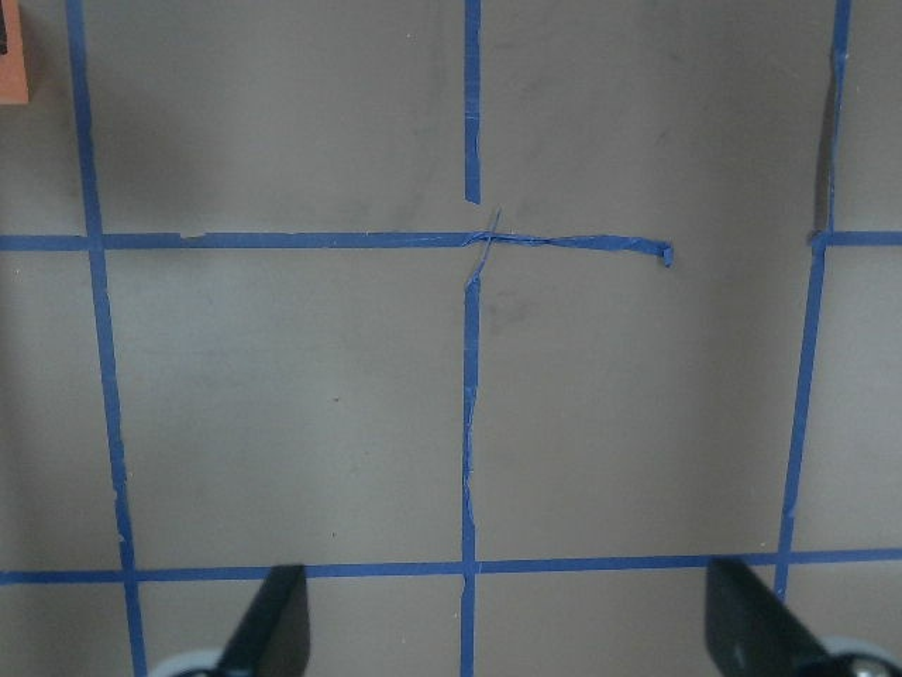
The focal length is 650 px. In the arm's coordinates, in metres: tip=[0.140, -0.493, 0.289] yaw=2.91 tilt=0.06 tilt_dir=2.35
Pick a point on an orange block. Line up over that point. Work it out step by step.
Orange block: at (14, 88)
Spot straight below the gripper: (452, 367)
Gap right in the image ~ -0.256 m
Gap up in the image ~ 0.181 m
Image right, in the arm's axes = (cos(yaw), sin(yaw)) = (cos(2.91), sin(2.91)) = (-0.973, 0.230)
Image up, in the arm's axes = (-sin(yaw), cos(yaw)) = (-0.230, -0.973)
Move = gap right * image right + gap up * image up = -0.256 * (-0.973, 0.230) + 0.181 * (-0.230, -0.973) = (0.207, -0.235) m
Target = tip + move = (0.140, -0.493) + (0.207, -0.235) = (0.347, -0.728) m
Length of the move = sqrt(0.207**2 + (-0.235)**2) = 0.313 m
Lined up before the move (within 0.02 m)? 0.313 >= 0.02, so no
